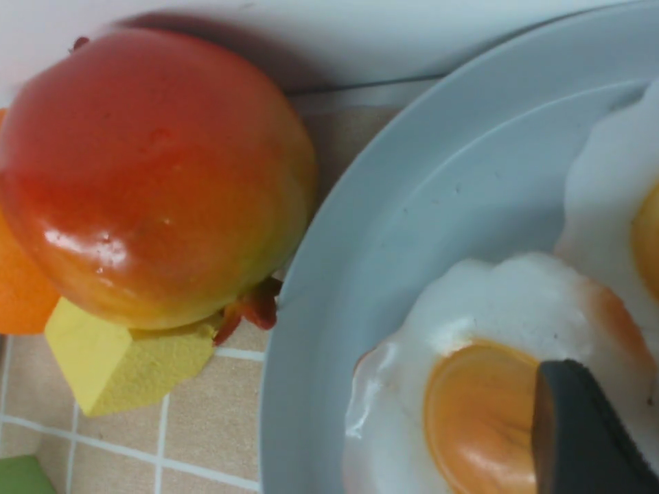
(1) Length of the straight line joining pixel 408,151 and pixel 511,64 (cm)? Format: JSON
Solution: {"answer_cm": 3.4}
(2) Find the distance between pixel 395,430 and the camera. I need it in cm. Format: JSON
Solution: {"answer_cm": 13.1}
(3) What's the length of the vector from pixel 644,59 to pixel 395,430 (cm)? Format: JSON
Solution: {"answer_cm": 9.9}
